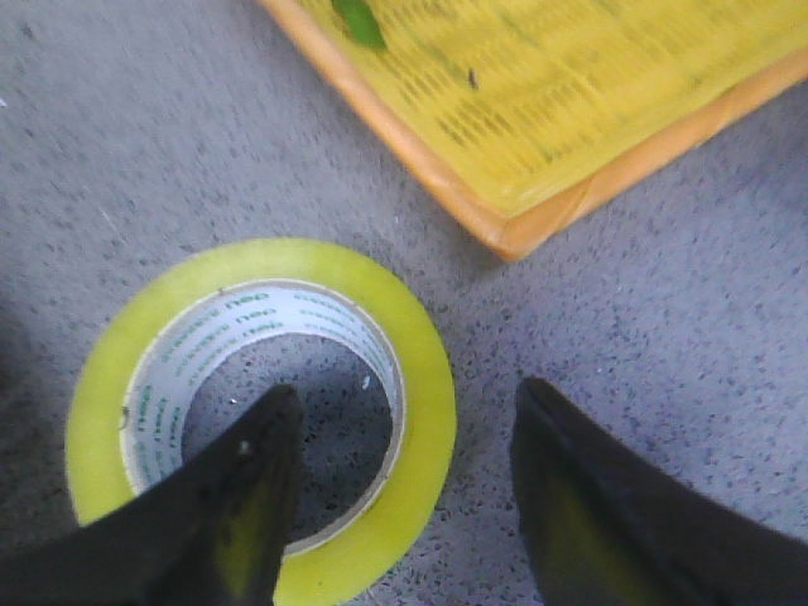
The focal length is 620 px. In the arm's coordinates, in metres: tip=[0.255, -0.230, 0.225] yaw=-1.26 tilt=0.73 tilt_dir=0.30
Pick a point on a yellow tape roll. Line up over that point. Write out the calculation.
Yellow tape roll: pixel (245, 293)
Spot straight below the gripper: (391, 479)
Error right in the picture ≈ -0.049 m
Error up in the picture ≈ 0.057 m
Picture right, in the arm's axes = (cos(yaw), sin(yaw)) = (cos(-1.26), sin(-1.26)) = (0.306, -0.952)
Picture up, in the arm's axes = (-sin(yaw), cos(yaw)) = (0.952, 0.306)
Move = error right × picture right + error up × picture up = -0.049 × (0.306, -0.952) + 0.057 × (0.952, 0.306) = (0.039, 0.064) m
New position = tip + move = (0.255, -0.230) + (0.039, 0.064) = (0.294, -0.166) m
Length of the move = √(0.039² + 0.064²) = 0.075 m
Lined up to begin with (within 0.02 m)? 0.075 ≥ 0.02, so no
